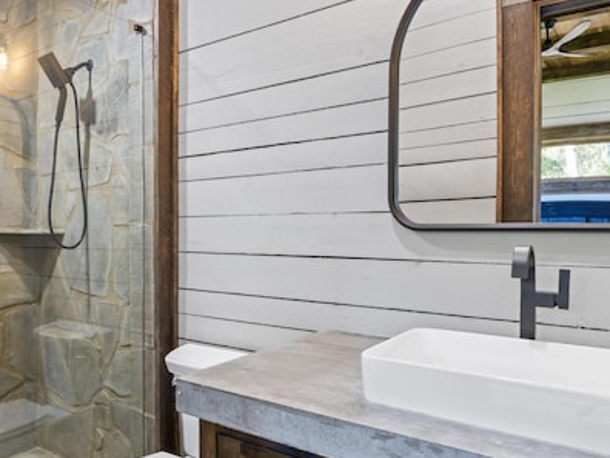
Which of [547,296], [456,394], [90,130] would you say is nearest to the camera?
[456,394]

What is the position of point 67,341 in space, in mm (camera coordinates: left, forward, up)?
(1011, 1988, -477)

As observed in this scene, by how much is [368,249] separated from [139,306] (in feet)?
3.32

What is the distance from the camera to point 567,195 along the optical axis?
128cm

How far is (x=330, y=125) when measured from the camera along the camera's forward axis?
1586 mm

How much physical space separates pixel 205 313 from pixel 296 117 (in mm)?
812

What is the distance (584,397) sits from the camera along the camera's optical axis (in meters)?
0.77

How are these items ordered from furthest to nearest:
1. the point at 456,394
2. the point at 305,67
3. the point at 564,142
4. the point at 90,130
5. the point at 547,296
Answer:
the point at 90,130, the point at 305,67, the point at 564,142, the point at 547,296, the point at 456,394

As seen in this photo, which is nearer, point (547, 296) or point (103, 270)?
point (547, 296)

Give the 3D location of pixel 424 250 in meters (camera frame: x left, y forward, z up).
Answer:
(-0.33, 1.44, -0.06)

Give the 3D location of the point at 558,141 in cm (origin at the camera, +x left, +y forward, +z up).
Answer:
(-61, 130, 22)

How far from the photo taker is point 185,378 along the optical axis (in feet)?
3.43

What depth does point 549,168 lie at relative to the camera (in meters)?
1.31

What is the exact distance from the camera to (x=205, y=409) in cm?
101

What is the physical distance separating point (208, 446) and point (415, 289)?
716 millimetres

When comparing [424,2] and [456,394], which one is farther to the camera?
[424,2]

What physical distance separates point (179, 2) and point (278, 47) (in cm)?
57

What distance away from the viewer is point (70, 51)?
1.95 meters

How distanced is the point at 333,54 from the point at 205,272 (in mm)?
905

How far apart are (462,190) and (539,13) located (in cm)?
47

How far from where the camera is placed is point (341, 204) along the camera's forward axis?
1.57 m

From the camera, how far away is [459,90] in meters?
1.39

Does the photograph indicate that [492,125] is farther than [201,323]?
No
